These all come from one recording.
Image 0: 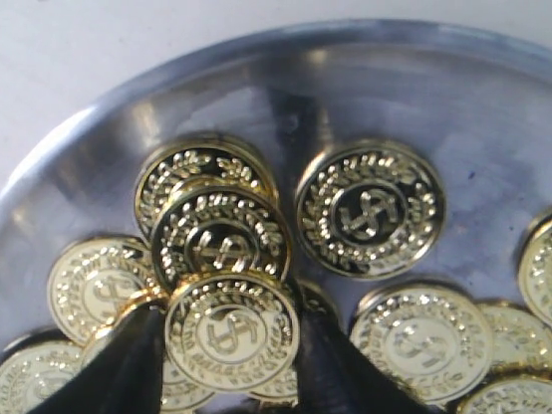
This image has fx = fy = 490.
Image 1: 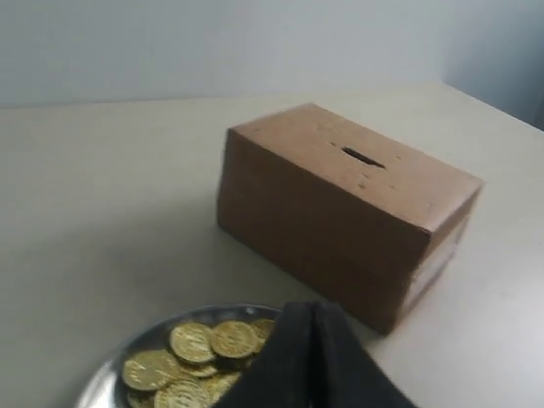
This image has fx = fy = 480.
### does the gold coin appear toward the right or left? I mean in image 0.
right

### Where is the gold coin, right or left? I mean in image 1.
left

